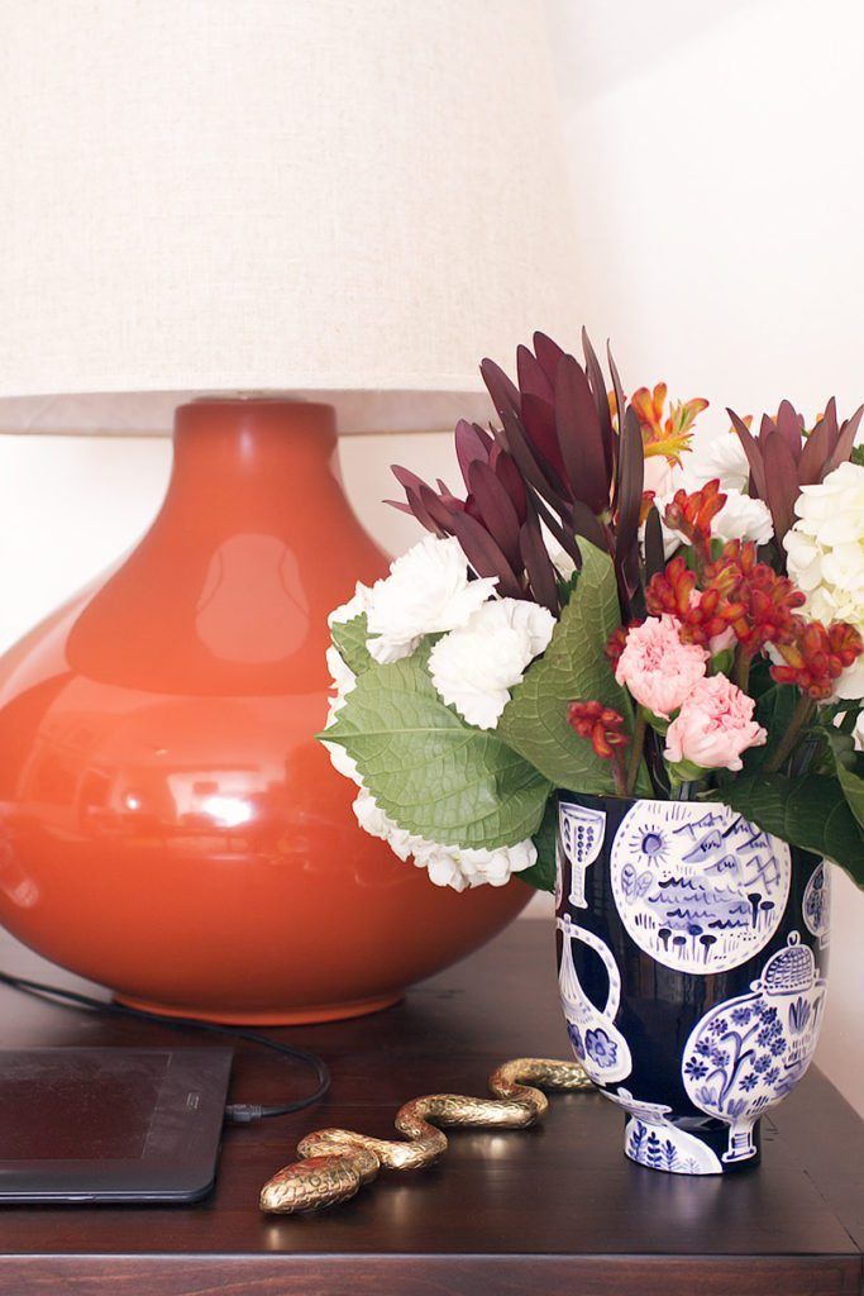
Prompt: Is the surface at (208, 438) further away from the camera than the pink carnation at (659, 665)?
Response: Yes

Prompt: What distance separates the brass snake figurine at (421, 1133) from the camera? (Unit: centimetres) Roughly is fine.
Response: 115 cm from the camera.

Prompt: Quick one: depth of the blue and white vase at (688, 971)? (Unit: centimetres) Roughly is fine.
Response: 107 cm from the camera.

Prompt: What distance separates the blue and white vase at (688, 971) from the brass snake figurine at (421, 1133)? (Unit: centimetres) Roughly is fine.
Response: Estimated: 19 cm.

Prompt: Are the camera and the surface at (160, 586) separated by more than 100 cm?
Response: Yes

